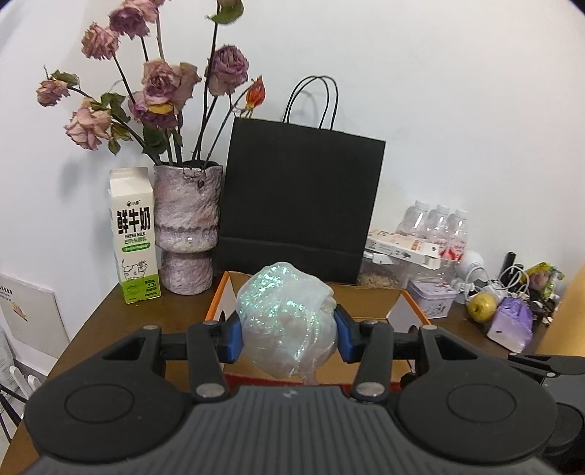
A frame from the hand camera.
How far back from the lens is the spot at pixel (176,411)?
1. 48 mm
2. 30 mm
1
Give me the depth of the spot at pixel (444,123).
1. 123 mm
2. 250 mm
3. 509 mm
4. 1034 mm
3
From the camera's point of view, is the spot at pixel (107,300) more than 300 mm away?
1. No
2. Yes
2
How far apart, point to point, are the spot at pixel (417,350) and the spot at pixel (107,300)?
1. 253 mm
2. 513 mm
2
